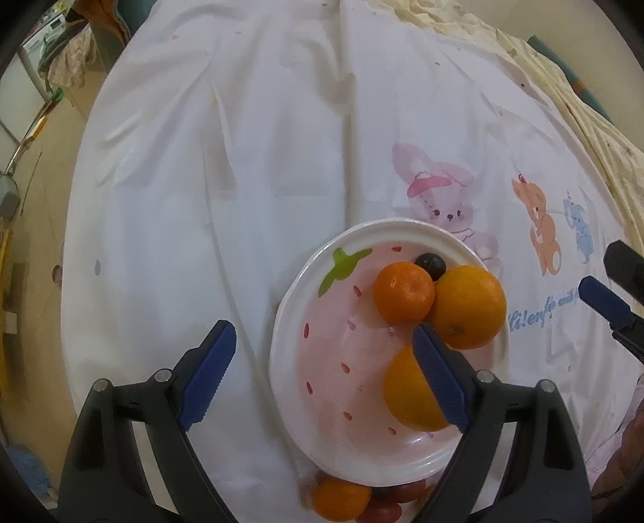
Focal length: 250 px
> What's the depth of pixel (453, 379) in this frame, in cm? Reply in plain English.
In this image, the depth of pixel (453, 379) is roughly 6.9 centimetres.
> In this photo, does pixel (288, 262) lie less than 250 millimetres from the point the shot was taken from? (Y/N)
Y
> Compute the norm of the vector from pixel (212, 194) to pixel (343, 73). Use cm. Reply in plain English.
Measured point to point, pixel (212, 194) and pixel (343, 73) are 17.3 centimetres apart.
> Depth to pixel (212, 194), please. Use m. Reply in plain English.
Along the camera's viewing axis, pixel (212, 194) is 0.159 metres out.
